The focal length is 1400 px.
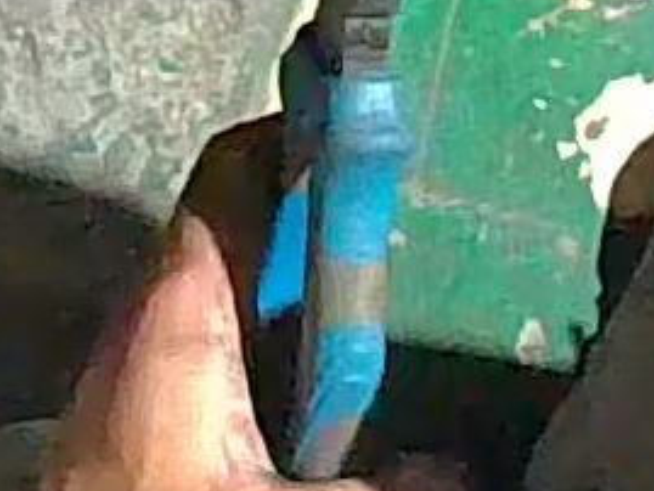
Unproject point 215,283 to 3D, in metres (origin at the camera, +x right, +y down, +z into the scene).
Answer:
(-0.026, 0.009, 0.329)

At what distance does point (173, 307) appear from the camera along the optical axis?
327 millimetres

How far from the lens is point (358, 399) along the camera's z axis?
0.312 metres

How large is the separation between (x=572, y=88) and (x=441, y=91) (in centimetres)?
6.3

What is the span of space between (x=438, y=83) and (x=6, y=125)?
22.2 cm

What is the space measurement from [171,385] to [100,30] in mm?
411

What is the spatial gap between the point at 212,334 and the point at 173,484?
0.116 ft

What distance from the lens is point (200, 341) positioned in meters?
0.325

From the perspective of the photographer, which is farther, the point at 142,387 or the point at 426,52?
the point at 426,52

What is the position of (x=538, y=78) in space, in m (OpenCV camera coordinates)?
(0.102, -0.081, 0.685)

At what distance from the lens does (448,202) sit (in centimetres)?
70.4

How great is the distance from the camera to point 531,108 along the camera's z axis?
2.256 ft

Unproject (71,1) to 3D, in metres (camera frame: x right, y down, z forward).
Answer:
(-0.129, -0.124, 0.696)

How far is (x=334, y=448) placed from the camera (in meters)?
0.314

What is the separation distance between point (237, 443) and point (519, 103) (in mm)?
403

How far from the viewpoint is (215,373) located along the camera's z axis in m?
0.324

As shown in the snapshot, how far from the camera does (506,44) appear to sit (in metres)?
0.685

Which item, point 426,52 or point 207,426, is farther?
point 426,52

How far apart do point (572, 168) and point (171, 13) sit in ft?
0.691

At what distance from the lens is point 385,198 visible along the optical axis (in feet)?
0.989
